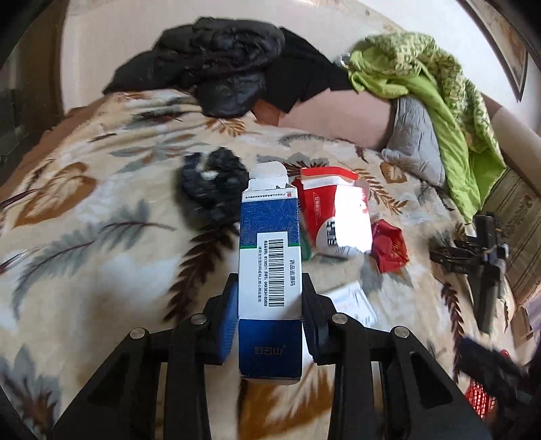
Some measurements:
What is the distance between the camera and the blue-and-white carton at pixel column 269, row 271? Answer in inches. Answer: 4.2
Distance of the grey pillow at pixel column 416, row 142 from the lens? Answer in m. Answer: 0.492
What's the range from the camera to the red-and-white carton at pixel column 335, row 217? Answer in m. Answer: 0.192
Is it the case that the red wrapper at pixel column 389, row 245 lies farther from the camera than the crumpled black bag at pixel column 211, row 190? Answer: Yes.
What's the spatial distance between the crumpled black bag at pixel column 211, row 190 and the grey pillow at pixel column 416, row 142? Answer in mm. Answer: 632
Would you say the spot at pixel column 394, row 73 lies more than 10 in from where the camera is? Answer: Yes.
